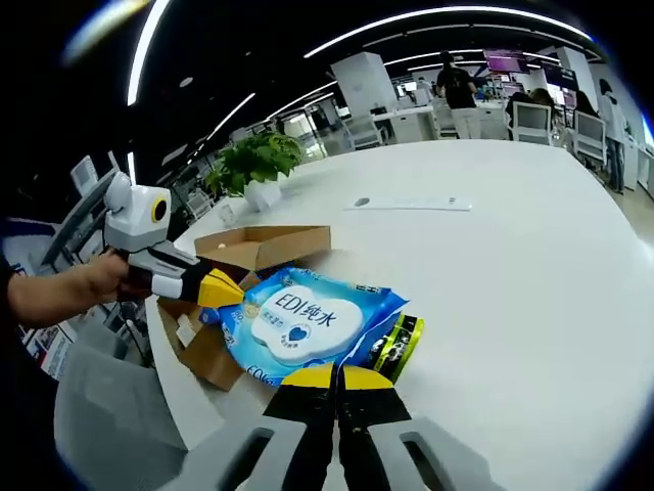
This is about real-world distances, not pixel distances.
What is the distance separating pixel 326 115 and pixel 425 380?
6405 millimetres

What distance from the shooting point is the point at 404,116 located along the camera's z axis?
7.855 feet

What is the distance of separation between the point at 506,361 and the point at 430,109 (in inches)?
131.60

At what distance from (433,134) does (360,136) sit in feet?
3.88

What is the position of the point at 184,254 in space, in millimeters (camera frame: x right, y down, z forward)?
(-179, -10, 210)

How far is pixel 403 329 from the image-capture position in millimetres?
221

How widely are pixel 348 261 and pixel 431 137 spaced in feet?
11.09

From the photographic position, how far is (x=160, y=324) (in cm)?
45.2

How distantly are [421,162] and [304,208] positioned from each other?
1.310 ft

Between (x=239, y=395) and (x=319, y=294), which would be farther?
(x=239, y=395)

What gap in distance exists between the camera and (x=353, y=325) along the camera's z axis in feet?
0.48

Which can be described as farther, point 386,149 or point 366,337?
point 386,149

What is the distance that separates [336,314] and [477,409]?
154mm

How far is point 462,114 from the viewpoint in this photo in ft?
5.72

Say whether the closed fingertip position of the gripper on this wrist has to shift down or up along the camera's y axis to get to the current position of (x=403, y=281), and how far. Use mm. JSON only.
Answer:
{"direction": "up", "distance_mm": 31}

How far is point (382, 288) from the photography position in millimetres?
160

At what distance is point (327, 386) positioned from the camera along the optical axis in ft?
0.26

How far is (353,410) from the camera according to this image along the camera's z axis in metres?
0.06

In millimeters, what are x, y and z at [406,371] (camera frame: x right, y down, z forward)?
(68, 106, 184)

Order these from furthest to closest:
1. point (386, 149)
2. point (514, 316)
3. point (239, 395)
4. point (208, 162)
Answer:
point (208, 162) > point (386, 149) > point (239, 395) > point (514, 316)

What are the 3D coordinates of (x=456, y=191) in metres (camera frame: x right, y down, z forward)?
(0.255, -0.152, 0.393)

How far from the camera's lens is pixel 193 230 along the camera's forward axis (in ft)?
4.17

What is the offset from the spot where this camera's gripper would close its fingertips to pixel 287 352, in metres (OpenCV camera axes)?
(-0.046, 0.008, 0.015)

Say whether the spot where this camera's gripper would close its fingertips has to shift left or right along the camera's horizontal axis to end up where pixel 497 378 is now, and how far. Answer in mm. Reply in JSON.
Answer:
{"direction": "right", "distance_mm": 135}

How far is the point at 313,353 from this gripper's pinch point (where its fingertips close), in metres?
0.03

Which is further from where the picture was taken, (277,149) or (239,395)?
(277,149)

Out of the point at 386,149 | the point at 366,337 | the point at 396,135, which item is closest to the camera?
the point at 366,337
